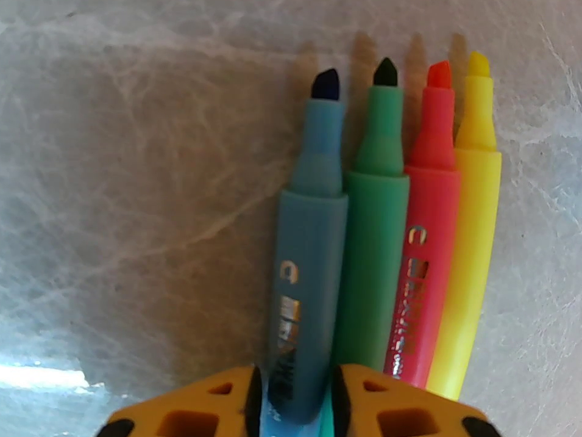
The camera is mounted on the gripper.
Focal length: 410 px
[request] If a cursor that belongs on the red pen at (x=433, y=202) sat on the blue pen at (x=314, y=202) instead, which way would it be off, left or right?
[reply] left
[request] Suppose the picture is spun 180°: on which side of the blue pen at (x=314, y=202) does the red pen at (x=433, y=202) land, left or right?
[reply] left
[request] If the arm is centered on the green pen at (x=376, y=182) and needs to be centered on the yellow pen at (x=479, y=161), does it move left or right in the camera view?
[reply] right
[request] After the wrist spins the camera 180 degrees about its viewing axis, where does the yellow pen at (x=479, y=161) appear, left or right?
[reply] left
